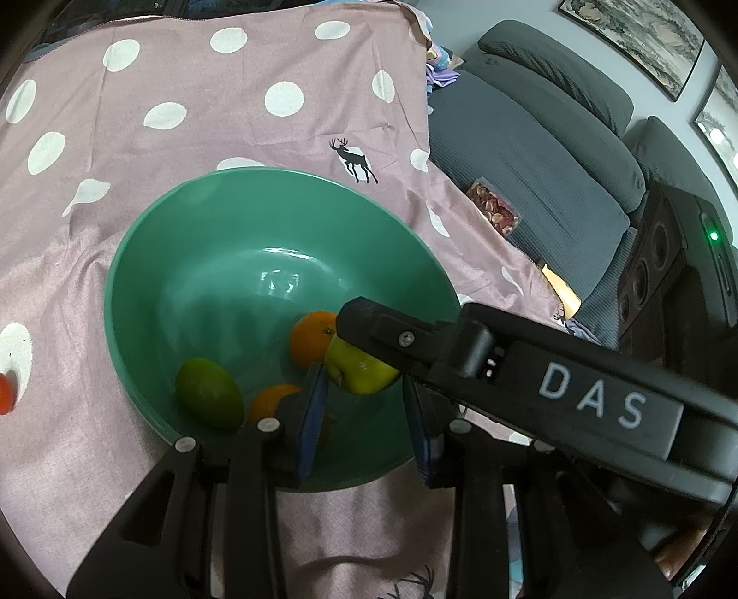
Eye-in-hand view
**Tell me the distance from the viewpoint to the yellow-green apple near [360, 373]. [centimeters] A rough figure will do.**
Roughly 11 cm.

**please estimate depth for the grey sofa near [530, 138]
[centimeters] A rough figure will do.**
It's roughly 54 cm from the lens.

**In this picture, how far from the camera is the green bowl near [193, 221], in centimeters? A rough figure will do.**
Approximately 16 cm.

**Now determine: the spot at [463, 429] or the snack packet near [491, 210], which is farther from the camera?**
The snack packet near [491, 210] is the more distant one.

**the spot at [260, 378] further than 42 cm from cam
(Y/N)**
N

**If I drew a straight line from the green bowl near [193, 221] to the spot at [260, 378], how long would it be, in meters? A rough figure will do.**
About 0.11 m, straight-line.

